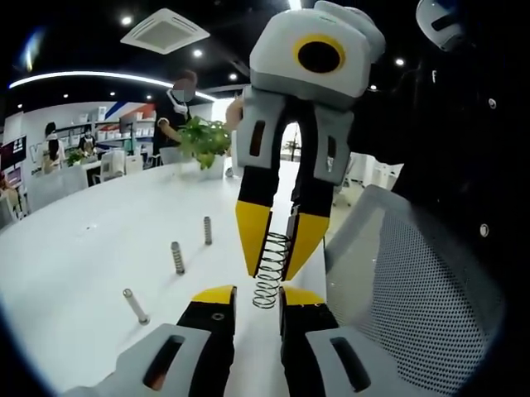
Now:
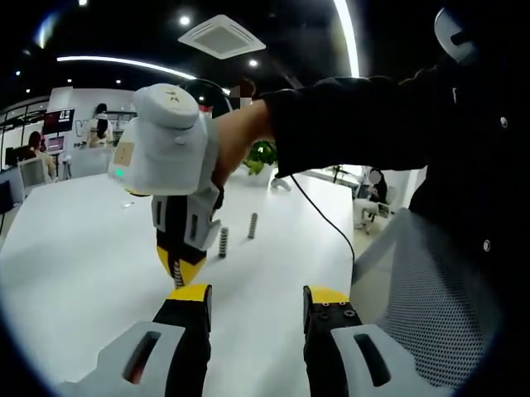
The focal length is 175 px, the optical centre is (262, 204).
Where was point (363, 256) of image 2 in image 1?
[336, 238]
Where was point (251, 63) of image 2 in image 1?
[195, 53]
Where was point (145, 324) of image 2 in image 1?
on the gripper
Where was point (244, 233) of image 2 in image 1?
[201, 240]
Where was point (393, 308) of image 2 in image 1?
[381, 296]
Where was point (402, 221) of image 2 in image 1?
[373, 197]
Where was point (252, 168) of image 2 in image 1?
[203, 162]
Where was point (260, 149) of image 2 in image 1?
[209, 140]
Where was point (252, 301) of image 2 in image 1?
hidden
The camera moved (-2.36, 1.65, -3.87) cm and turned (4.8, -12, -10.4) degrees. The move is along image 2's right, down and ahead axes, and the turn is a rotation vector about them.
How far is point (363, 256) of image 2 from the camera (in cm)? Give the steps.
In image 1: (336, 238)
Lens distortion: too large to triangulate
Depth ≈ 32.8 cm
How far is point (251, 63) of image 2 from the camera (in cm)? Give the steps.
In image 1: (195, 53)
Lens distortion: too large to triangulate
Depth ≈ 288.0 cm
